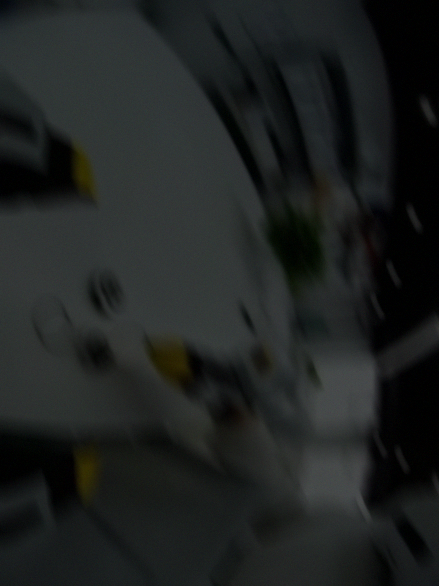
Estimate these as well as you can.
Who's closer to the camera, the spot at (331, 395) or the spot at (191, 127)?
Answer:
The spot at (191, 127), I think.
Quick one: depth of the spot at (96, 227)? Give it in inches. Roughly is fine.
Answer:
Approximately 10 in.
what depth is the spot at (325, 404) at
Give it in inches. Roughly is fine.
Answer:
It's 164 in away.
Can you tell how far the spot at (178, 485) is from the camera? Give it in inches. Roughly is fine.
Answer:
Roughly 8 in.
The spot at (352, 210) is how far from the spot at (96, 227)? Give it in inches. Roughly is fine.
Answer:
Straight line: 67 in.
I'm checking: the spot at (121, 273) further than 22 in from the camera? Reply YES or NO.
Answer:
NO
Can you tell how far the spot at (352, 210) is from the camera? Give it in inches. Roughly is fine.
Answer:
Close to 56 in.
